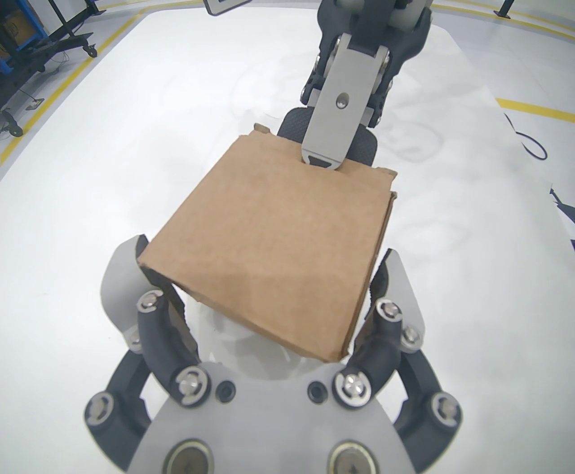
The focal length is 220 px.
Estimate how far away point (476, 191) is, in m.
0.201
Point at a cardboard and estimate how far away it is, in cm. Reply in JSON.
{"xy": [276, 241], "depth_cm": 9.3}
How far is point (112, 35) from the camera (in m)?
1.815
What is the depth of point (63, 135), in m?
0.241
